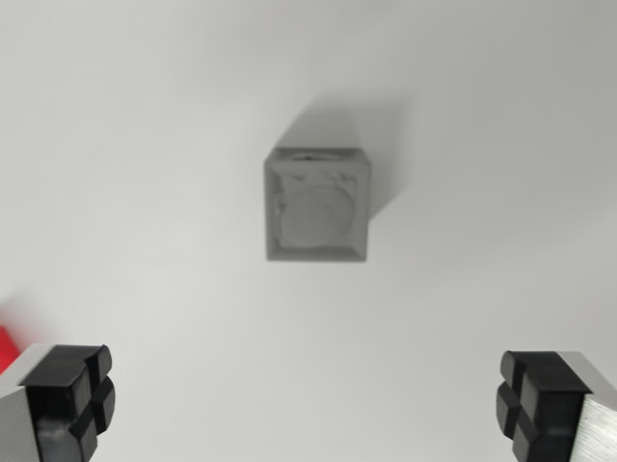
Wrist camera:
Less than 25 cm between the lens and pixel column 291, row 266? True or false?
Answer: false
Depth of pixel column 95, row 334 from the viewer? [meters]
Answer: It's roughly 0.331 m from the lens.
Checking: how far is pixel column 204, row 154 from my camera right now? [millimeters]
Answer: Approximately 295 mm.
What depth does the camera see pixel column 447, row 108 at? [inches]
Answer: About 11.2 in.
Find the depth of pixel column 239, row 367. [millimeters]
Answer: I'd say 338 mm.
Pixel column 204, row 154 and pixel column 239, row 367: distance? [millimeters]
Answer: Roughly 147 mm.
